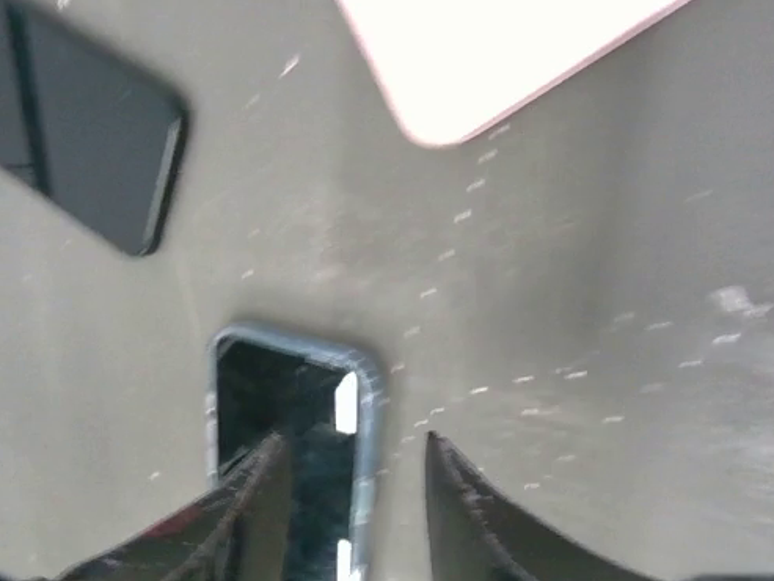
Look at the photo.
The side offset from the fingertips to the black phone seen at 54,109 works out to 13 cm to the left.
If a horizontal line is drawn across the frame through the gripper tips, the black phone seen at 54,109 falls above it.
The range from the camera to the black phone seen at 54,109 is 26 cm.
